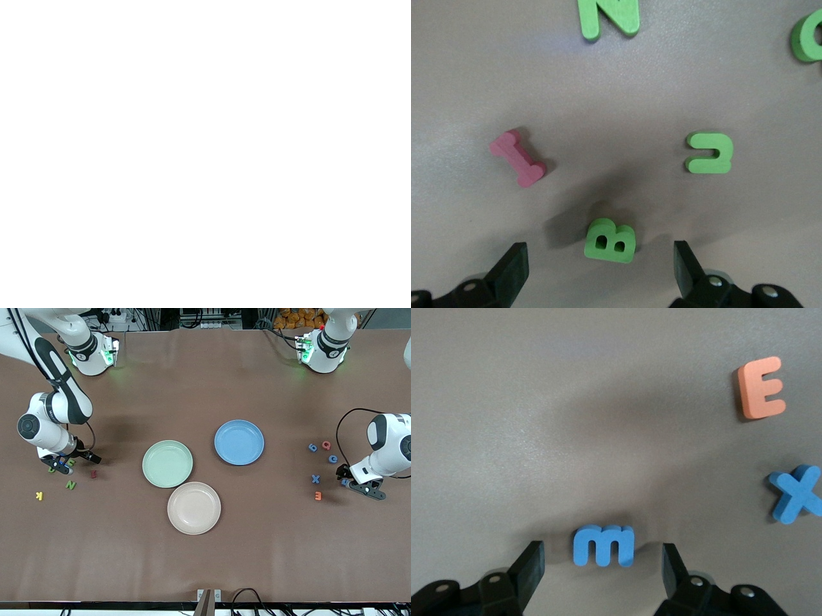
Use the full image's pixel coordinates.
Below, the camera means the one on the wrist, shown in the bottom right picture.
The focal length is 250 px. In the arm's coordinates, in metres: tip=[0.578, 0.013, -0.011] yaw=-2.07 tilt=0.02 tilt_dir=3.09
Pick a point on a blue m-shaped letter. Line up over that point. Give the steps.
Blue m-shaped letter: pixel (603, 546)
Where the gripper would land: (602, 558)
Gap right in the picture ≈ 0.003 m
Gap up in the picture ≈ 0.014 m
Picture right, in the arm's axes = (cos(yaw), sin(yaw)) = (cos(-2.07), sin(-2.07)) = (-0.479, -0.878)
Picture up, in the arm's axes = (-sin(yaw), cos(yaw)) = (0.878, -0.479)
Move = gap right × picture right + gap up × picture up = 0.003 × (-0.479, -0.878) + 0.014 × (0.878, -0.479) = (0.011, -0.009) m
New position = tip + move = (0.578, 0.013) + (0.011, -0.009) = (0.589, 0.004) m
Distance to move = √(0.011² + (-0.009)²) = 0.014 m
Lined up to begin with (within 0.02 m)? 0.014 < 0.02, so yes
